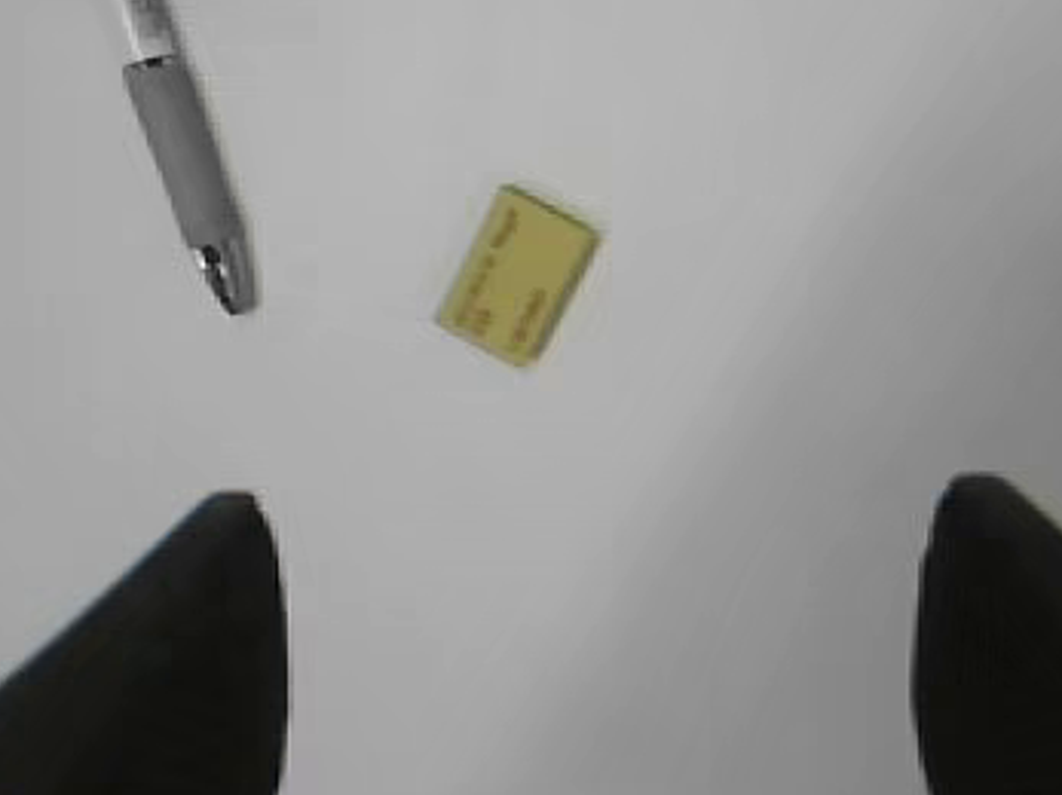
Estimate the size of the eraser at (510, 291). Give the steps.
Actual size ≈ 3.3 cm
Edge pixels: (483, 347), (554, 205)
Apparent size = √((554 − 483)² + (347 − 205)²) = 159 px
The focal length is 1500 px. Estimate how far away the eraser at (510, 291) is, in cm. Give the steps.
Distance = focal length × actual size ÷ apparent size = 1500 × 3.3 ÷ 159 = 31.1 cm
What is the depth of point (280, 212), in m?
0.315
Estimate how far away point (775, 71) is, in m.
0.304
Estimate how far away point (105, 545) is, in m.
0.329
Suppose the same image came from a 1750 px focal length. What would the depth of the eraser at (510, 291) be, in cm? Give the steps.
Distance = focal length × actual size ÷ apparent size = 1750 × 3.3 ÷ 159 = 36.3 cm
